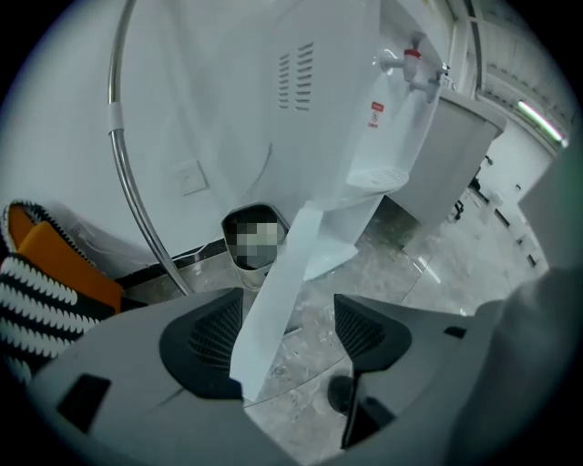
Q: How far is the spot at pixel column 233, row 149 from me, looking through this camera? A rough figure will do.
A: 34 cm
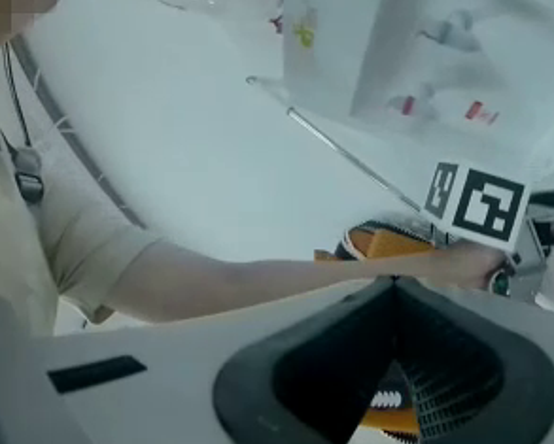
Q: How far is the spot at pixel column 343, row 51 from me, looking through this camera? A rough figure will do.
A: 29 cm
